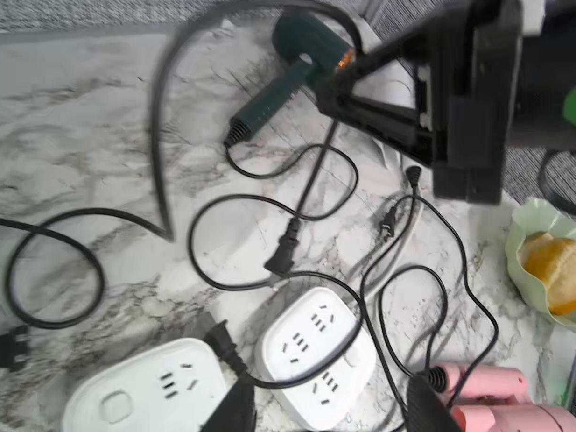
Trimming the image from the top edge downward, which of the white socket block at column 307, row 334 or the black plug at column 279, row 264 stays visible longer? the white socket block
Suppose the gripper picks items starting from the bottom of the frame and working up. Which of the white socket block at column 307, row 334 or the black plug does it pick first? the white socket block
